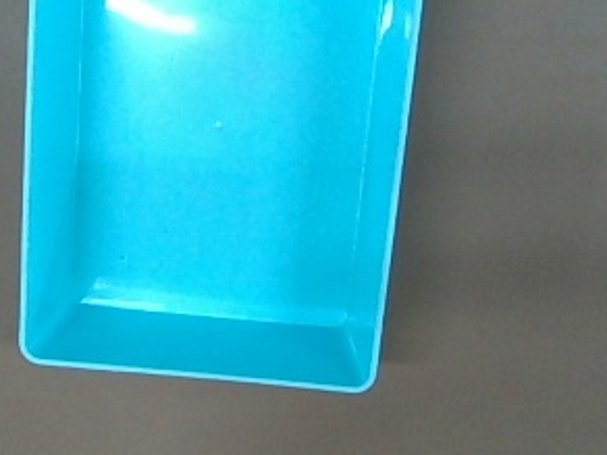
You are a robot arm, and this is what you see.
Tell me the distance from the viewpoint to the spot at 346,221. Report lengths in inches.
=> 24.7 in
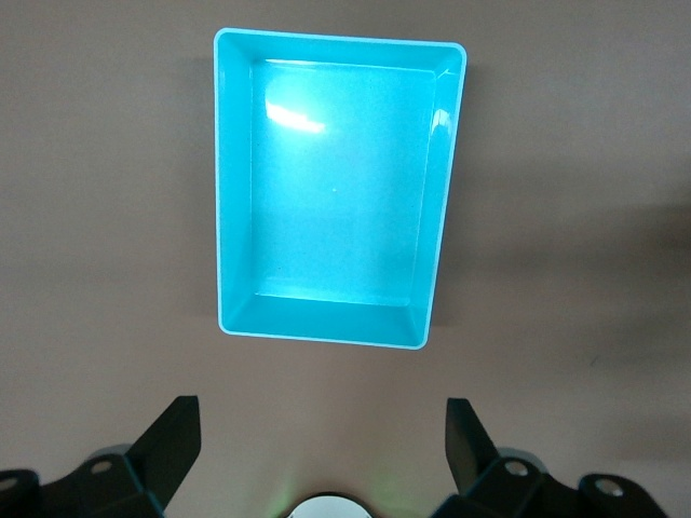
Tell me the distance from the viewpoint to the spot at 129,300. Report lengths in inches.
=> 23.1 in
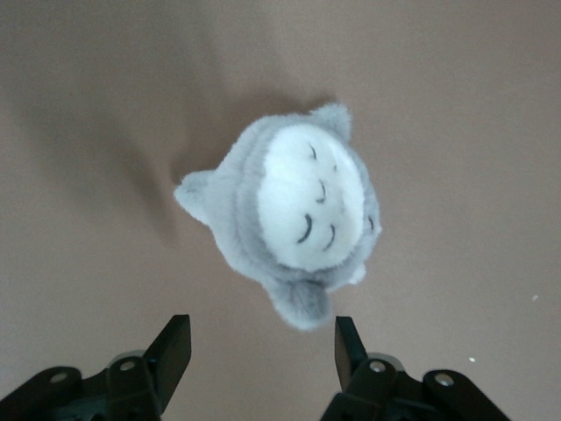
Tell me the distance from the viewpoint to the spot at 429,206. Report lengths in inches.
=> 8.6 in
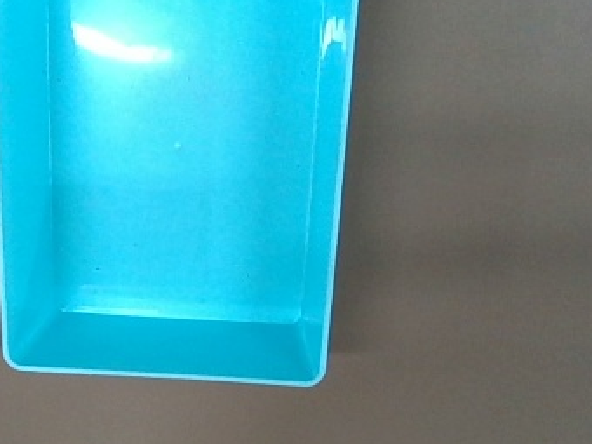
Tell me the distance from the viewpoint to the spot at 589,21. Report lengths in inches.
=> 22.1 in
